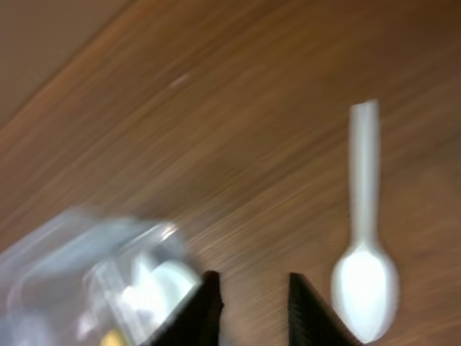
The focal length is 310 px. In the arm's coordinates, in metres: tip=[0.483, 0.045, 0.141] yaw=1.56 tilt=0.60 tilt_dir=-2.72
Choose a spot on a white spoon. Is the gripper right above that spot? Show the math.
White spoon: at (364, 283)
Spot straight below the gripper: (309, 237)
Error right in the image ≈ 0.038 m
Error up in the image ≈ -0.030 m
Image right, in the arm's axes = (cos(yaw), sin(yaw)) = (cos(1.56), sin(1.56)) = (0.011, 1.000)
Image up, in the arm's axes = (-sin(yaw), cos(yaw)) = (-1.000, 0.011)
Move = error right · image right + error up · image up = 0.038 · (0.011, 1.000) + (-0.030) · (-1.000, 0.011) = (0.030, 0.038) m
Target = tip + move = (0.483, 0.045) + (0.030, 0.038) = (0.513, 0.083) m
Length of the move = √(0.030² + 0.038²) = 0.048 m
Lined up (within 0.02 m)? 0.048 ≥ 0.02, so no
